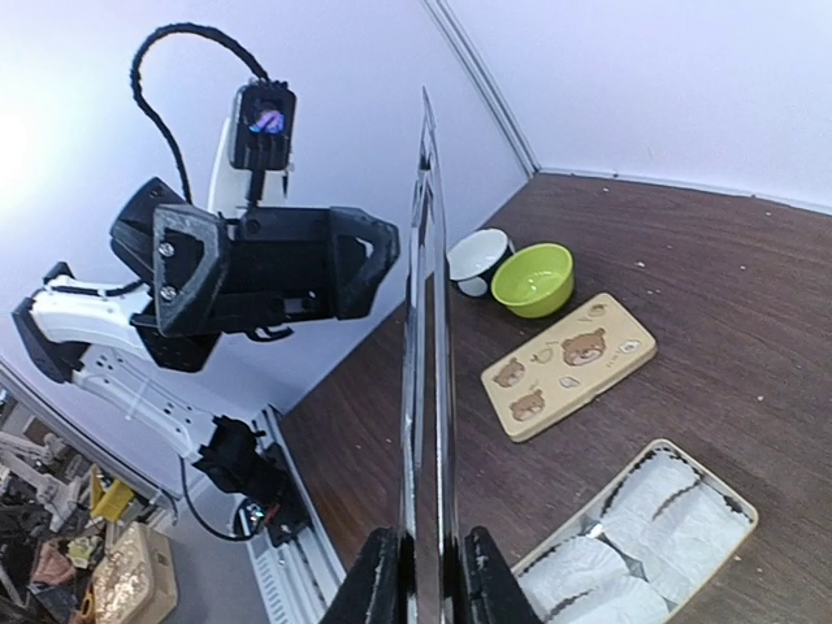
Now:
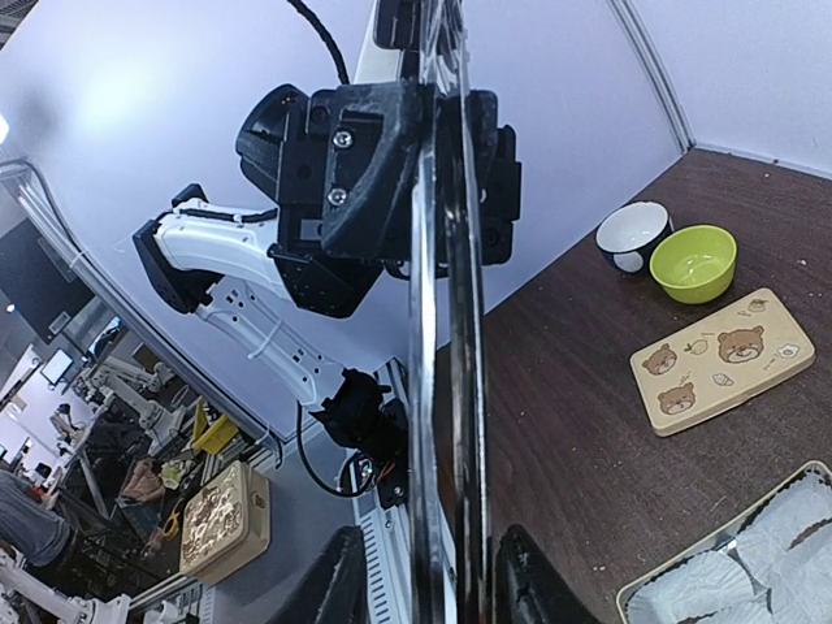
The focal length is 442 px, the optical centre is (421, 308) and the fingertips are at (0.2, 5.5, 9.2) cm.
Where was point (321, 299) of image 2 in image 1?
[177, 358]
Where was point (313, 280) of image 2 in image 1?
[170, 342]
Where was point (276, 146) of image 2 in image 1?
[143, 233]
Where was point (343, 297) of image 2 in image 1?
[195, 355]
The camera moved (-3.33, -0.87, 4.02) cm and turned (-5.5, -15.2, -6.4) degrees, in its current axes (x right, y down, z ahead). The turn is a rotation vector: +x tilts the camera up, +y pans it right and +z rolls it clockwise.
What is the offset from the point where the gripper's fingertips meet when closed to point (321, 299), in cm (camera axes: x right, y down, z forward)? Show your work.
Same point in image 1: (177, 358)
Lens distortion: too large to triangulate
Estimated depth ≈ 31.3 cm
Right of the camera = (x - centre x) · depth / focal length = (321 - 421) · 31.3 / 442 = -7.1 cm
Down from the camera = (y - centre y) · depth / focal length = (299 - 308) · 31.3 / 442 = -0.6 cm
From the fingertips = (right, down, depth) - fingertips = (-7.1, -0.6, 31.3) - (0.2, 5.5, 9.2) = (-7.3, -6.1, 22.1) cm
Between the fingers? no
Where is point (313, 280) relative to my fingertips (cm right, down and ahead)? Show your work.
Same point in image 1: (170, 342)
Lens distortion: too large to triangulate
Estimated depth ≈ 30.0 cm
Right of the camera ≈ -7.5 cm
Down from the camera ≈ -2.0 cm
From the fingertips = (right, down, depth) - fingertips = (-7.5, -2.0, 30.0) - (0.2, 5.5, 9.2) = (-7.7, -7.5, 20.8) cm
Between the fingers? no
